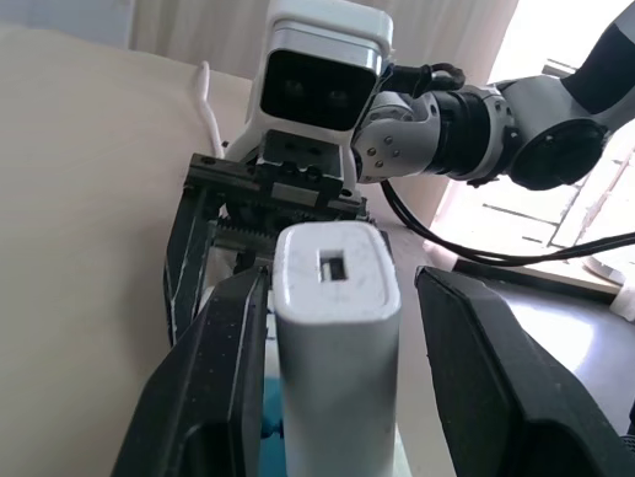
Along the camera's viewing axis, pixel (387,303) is 9.1 centimeters out.
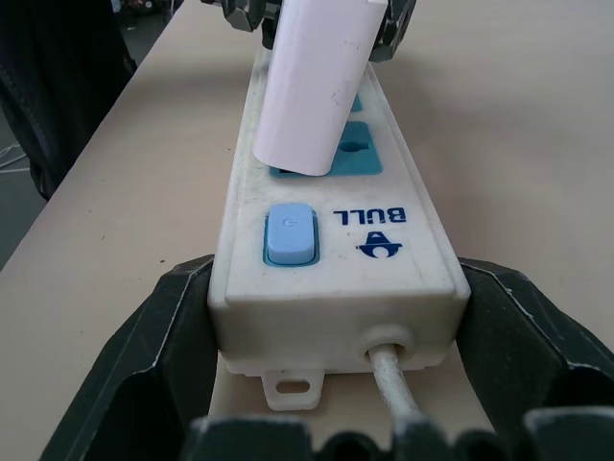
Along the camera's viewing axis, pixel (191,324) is 6.9 centimeters out.
